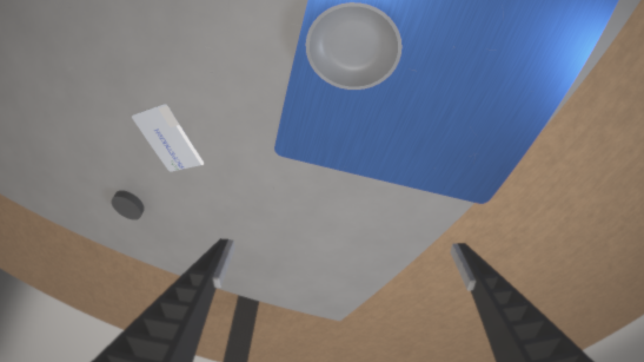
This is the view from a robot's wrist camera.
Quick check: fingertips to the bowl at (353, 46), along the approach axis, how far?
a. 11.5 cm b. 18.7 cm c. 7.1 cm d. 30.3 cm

b.

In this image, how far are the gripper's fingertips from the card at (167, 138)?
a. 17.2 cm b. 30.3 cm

b.

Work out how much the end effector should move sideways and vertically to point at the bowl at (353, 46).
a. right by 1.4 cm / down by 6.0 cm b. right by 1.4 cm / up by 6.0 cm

b.

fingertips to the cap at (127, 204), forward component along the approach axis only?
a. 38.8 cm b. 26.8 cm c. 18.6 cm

b.

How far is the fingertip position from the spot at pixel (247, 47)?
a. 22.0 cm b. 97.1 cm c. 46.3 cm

a.

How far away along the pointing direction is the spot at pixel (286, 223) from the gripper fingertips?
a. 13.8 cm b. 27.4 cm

b.

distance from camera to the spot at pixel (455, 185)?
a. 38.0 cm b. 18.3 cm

a.

